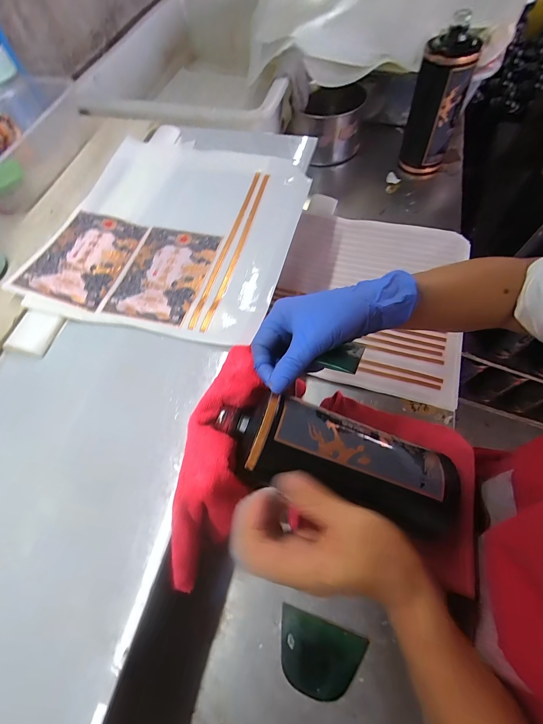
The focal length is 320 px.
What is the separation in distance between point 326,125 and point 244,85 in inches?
12.45

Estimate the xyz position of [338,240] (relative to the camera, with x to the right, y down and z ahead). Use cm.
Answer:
(11.1, -20.0, 53.1)

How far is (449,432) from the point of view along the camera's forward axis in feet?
1.15

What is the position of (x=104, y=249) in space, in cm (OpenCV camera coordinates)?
(-20.3, -13.7, 38.9)

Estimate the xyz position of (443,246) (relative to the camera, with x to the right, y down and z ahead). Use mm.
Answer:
(268, -179, 500)

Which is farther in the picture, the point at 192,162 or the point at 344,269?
the point at 344,269

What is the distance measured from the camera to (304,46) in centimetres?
62.0

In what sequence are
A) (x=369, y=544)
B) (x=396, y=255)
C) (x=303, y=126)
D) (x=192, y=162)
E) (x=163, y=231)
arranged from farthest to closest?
(x=303, y=126) → (x=396, y=255) → (x=192, y=162) → (x=163, y=231) → (x=369, y=544)

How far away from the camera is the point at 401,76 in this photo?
55.0 cm

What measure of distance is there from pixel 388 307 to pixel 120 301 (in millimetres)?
280

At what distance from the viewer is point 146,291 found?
36.0cm

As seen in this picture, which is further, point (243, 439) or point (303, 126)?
point (303, 126)

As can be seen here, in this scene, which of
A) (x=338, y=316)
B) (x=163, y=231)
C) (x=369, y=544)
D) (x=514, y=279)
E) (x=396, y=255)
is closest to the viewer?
(x=369, y=544)

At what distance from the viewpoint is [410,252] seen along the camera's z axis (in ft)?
1.66

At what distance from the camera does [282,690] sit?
296mm

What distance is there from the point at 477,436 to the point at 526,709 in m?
0.92

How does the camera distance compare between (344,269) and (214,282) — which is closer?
(214,282)

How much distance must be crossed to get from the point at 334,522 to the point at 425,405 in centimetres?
24.8

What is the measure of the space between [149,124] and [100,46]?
1.117 feet

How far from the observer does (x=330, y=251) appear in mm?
521

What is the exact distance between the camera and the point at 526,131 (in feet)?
2.32

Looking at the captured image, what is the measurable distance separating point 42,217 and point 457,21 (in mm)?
636

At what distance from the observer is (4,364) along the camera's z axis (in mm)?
333
